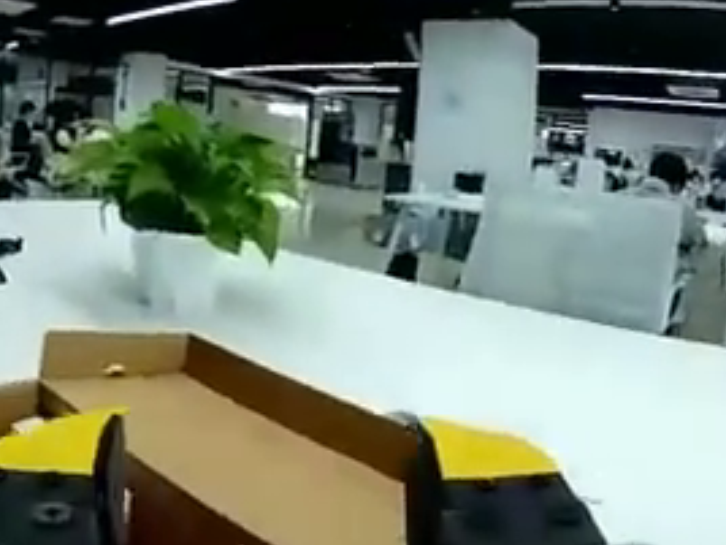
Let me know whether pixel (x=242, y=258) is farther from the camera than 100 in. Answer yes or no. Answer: no
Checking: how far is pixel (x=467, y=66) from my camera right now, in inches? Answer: roughly 217.8 in
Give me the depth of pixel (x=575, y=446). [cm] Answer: roughly 58.2 cm
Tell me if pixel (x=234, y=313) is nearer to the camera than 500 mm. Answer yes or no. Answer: no
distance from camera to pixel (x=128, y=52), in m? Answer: roughly 4.996 m
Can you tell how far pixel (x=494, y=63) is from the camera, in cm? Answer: roughly 551.2 cm
